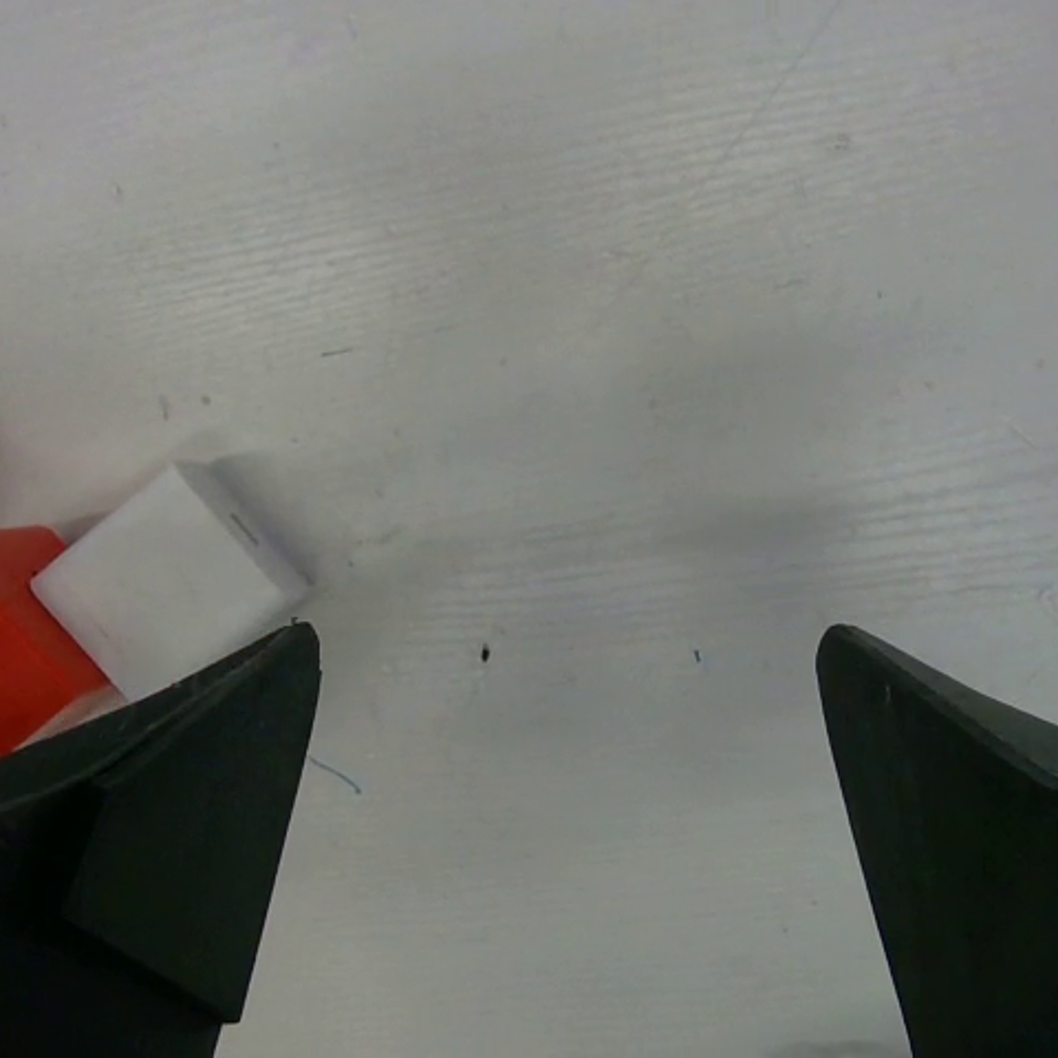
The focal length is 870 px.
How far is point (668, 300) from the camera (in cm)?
23.7
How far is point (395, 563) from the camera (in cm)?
27.4
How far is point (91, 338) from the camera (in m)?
0.273
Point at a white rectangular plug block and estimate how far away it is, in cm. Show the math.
Location: (168, 585)
Endpoints: (86, 651), (252, 519)
Size in pixels = √((252 - 86)² + (651 - 519)²) = 212 px
Real size ≈ 6.0 cm
Distance = focal length × real size / size in pixels = 870 × 6.0 / 212 = 24.6 cm
